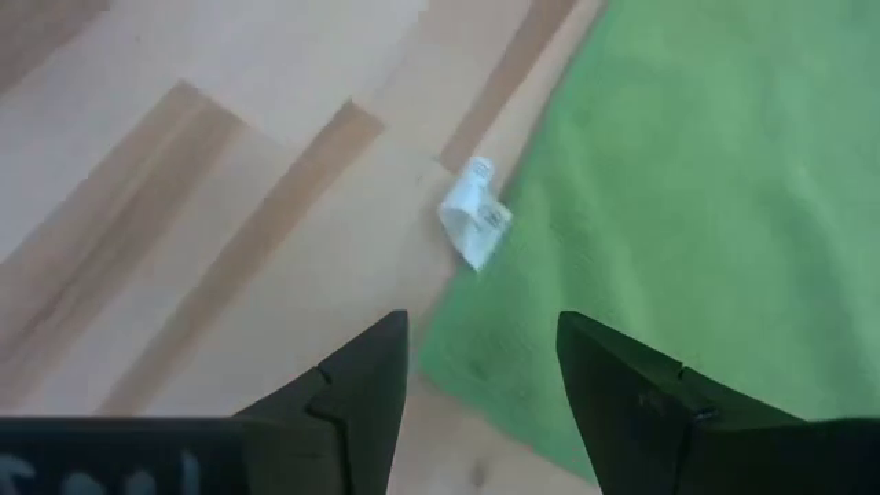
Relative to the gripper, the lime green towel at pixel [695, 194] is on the right.
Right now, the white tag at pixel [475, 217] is 5 centimetres from the gripper tips.
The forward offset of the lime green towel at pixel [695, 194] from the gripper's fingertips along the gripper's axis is 7 centimetres.
